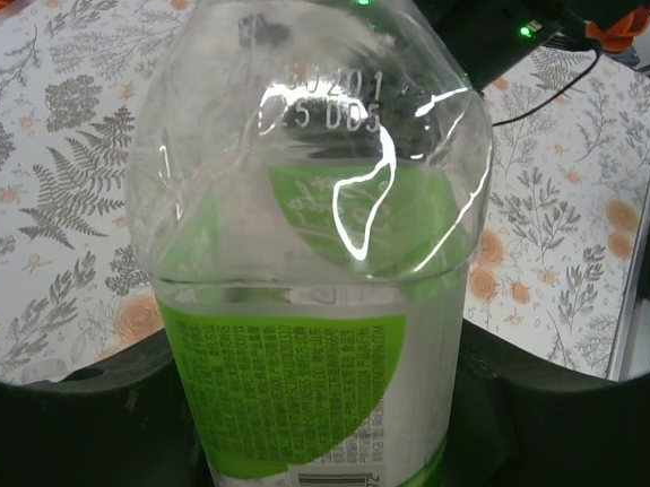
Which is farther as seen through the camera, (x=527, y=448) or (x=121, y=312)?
(x=121, y=312)

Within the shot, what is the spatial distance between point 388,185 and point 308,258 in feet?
0.052

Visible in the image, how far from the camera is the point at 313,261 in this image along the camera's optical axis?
0.063 m

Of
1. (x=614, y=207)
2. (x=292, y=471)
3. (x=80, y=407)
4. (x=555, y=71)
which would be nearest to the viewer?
(x=80, y=407)

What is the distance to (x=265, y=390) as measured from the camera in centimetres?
6.9

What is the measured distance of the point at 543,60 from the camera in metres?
0.579

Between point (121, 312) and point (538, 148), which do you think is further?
point (538, 148)

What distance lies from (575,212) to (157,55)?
0.489m

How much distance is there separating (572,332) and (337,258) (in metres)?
0.436

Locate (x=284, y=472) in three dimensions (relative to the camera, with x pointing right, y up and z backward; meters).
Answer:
(-0.007, -0.040, -0.077)

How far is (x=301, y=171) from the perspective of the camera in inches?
2.53

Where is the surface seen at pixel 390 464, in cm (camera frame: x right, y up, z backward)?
(1.2, -3.9, -7.8)

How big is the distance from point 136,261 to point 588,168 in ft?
1.638

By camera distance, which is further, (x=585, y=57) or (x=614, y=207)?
(x=585, y=57)

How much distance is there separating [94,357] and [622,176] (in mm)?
582

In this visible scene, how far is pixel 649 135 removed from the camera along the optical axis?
0.554 metres

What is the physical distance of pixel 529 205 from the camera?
1.560 feet

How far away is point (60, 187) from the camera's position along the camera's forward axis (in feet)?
1.299

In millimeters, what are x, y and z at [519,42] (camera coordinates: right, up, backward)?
(92, 96, -207)

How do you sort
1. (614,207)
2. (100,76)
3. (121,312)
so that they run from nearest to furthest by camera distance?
(121,312)
(100,76)
(614,207)

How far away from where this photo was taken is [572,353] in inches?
16.23

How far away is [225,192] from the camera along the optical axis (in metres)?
0.065
